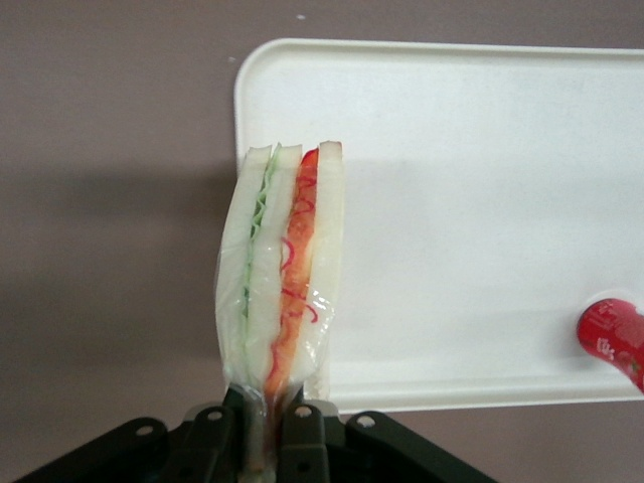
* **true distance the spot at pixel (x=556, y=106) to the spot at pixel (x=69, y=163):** 33.5 centimetres.
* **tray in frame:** YES.
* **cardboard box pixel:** Not in view.
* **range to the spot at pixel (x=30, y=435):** 30.4 centimetres.
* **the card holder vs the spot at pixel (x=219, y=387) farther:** Can't see any card holder.
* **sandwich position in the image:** (x=282, y=277)
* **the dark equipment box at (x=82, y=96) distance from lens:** Dark equipment box not found.
